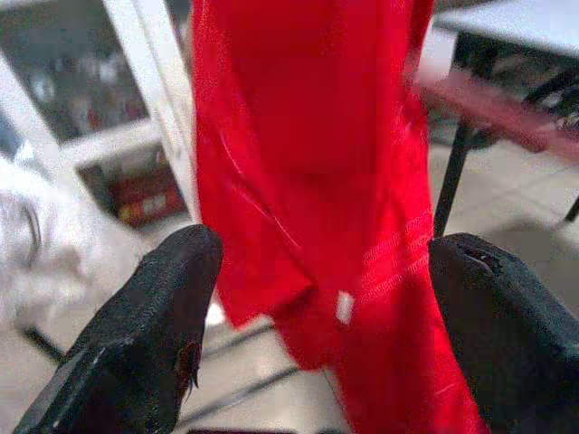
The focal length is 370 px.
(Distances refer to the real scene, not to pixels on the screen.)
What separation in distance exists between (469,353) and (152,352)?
0.066 metres

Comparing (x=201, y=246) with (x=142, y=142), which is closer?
(x=201, y=246)

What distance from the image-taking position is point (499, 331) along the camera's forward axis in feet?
0.231

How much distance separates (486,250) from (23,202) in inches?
16.64

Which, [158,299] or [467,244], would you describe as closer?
[158,299]

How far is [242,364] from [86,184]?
0.603m

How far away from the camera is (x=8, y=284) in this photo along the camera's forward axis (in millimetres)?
412

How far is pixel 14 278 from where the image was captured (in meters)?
0.410

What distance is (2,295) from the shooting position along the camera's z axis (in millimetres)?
416

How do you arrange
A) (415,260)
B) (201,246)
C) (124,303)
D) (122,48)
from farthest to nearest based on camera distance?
(122,48) → (415,260) → (201,246) → (124,303)

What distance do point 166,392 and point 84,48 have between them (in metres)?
0.998

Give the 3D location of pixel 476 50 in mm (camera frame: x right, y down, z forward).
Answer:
(293, -270, 574)

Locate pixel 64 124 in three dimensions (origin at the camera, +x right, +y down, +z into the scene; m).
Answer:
(-0.553, -0.234, 0.883)

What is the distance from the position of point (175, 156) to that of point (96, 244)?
0.610 metres

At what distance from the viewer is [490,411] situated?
7.1 cm

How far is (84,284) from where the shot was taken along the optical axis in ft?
1.492

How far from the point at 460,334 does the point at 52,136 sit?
3.208ft

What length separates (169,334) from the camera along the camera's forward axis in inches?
2.64

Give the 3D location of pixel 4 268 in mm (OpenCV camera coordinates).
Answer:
(-312, 53, 394)

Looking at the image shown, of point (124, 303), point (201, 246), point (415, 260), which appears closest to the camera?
point (124, 303)

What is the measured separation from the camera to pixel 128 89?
3.007 ft

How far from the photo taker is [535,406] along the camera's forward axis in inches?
2.47

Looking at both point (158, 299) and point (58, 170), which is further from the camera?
point (58, 170)
